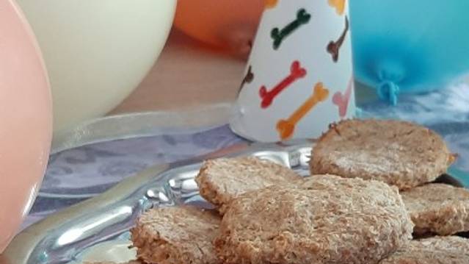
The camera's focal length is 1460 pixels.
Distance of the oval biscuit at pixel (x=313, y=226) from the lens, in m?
0.454 meters.
